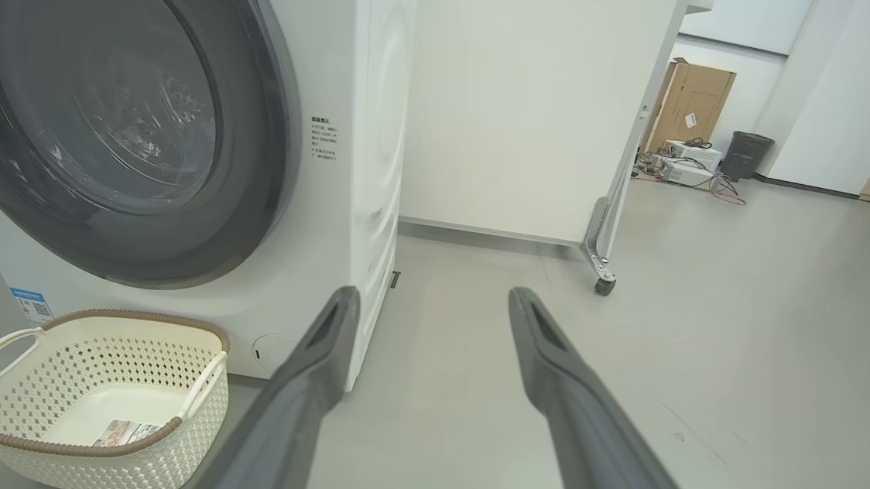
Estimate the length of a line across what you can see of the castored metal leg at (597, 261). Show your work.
True span ≈ 25.4 cm
Endpoints: (593, 210), (600, 294)
Span in the image = √((600 - 593)² + (294 - 210)²) = 84 px
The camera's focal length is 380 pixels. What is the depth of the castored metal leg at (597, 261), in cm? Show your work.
Depth = focal length × true span / span in the image = 380 × 25.4 / 84 = 114.9 cm
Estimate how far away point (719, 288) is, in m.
1.217
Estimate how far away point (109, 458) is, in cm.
41.8
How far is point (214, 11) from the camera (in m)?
0.351
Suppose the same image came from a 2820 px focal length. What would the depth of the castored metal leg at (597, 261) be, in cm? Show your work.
Depth = focal length × true span / span in the image = 2820 × 25.4 / 84 = 852.7 cm
